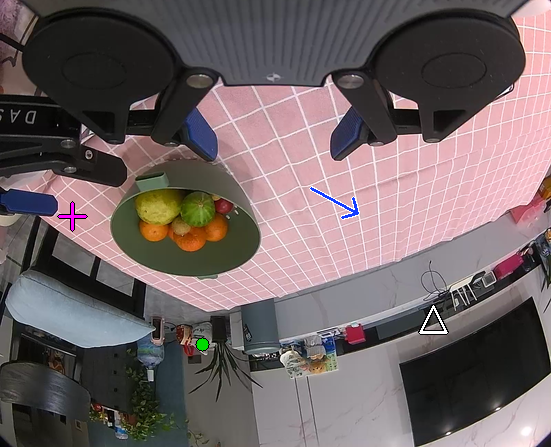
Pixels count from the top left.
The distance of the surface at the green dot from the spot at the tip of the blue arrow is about 2112 mm.
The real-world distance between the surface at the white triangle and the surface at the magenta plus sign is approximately 2109 mm.
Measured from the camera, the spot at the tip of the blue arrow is 442 mm away.
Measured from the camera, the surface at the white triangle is 1544 mm away.
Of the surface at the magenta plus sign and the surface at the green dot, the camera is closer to the surface at the magenta plus sign.
